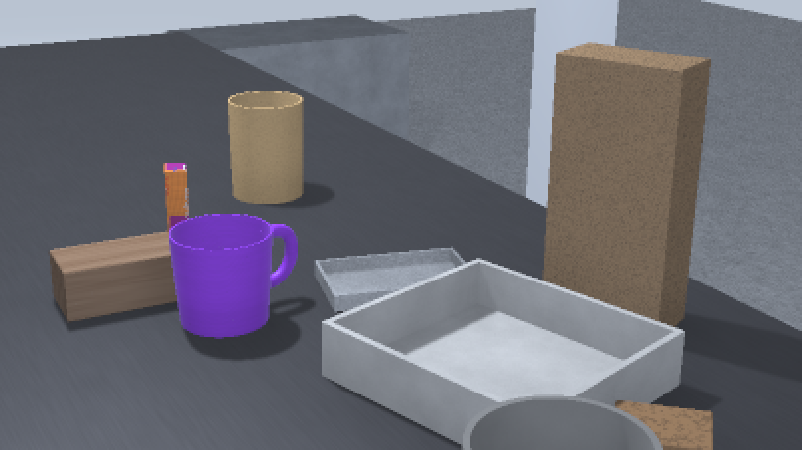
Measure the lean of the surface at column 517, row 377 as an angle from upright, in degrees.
90
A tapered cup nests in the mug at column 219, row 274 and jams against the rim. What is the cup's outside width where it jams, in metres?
0.072
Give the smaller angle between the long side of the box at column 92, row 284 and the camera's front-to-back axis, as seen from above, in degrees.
62
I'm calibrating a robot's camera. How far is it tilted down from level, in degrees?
20
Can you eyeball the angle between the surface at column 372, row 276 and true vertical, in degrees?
88
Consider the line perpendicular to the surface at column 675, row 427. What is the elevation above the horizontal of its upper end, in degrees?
90
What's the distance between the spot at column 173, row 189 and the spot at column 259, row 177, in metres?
0.105
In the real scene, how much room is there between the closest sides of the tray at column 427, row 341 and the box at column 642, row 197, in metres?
0.030
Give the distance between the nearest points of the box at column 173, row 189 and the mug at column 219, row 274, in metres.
0.149
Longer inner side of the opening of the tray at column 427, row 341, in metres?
0.169
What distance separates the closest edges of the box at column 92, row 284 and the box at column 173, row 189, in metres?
0.096
